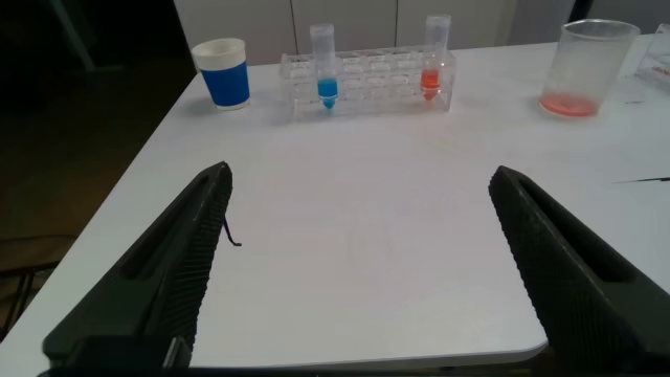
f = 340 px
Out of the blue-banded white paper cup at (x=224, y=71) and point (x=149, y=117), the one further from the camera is point (x=149, y=117).
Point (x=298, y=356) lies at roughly 23.9 centimeters from the camera.
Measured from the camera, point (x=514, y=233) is 10.2 centimeters away.
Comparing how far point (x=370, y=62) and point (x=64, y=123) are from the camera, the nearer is point (x=370, y=62).
